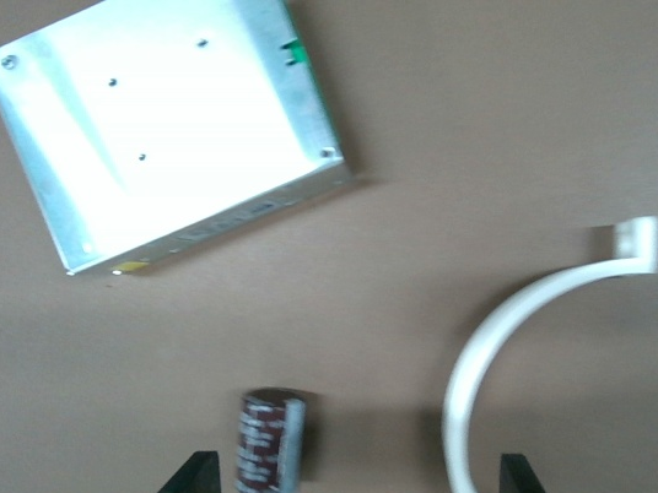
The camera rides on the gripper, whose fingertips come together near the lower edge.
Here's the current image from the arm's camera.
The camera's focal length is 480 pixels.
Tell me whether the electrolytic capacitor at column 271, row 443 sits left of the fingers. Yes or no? Yes
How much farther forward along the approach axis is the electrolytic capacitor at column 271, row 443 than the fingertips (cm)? 5.1 centimetres
